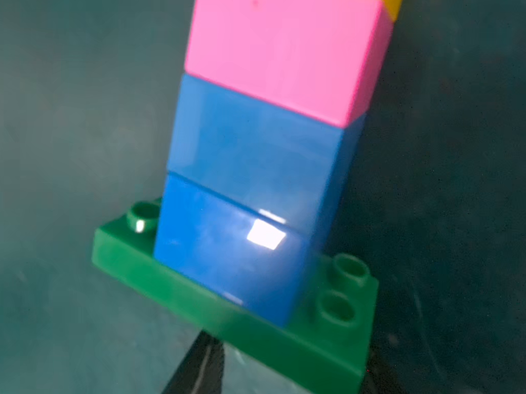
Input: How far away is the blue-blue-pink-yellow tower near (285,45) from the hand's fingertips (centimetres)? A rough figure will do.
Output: roughly 8 centimeters
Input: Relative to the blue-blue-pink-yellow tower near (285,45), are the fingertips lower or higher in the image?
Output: lower
